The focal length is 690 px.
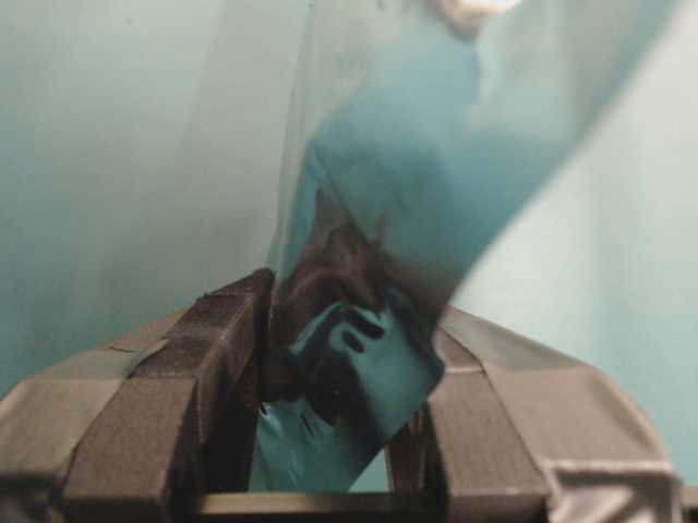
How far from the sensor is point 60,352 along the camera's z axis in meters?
0.175

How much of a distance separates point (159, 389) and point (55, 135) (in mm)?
150

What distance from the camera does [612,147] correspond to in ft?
0.766

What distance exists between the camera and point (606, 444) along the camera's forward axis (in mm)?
69

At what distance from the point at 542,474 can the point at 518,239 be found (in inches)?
5.95

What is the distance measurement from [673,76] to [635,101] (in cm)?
2.5

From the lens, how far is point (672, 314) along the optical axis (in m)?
0.204

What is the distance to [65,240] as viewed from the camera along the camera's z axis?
191 mm

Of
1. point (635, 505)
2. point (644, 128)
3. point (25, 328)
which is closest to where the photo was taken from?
point (635, 505)

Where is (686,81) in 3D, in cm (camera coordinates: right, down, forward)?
(13.1, -6.6, 25.8)

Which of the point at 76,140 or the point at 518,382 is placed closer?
the point at 518,382

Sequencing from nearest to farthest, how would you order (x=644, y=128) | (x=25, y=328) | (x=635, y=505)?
(x=635, y=505) → (x=25, y=328) → (x=644, y=128)

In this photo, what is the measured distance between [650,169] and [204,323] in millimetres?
182

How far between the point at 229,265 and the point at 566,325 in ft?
0.317

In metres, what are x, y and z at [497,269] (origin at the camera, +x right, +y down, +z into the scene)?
(0.047, 0.004, 0.203)

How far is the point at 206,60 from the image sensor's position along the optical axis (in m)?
0.227

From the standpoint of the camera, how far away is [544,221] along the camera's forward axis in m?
0.214

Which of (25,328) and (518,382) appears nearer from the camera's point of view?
(518,382)

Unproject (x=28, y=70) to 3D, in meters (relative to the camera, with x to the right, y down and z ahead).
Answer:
(-0.098, -0.059, 0.219)

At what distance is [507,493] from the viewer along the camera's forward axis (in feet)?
0.207

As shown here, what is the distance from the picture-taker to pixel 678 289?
20.8 cm

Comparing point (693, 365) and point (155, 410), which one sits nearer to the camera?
point (155, 410)

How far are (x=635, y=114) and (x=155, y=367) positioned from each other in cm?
21.3
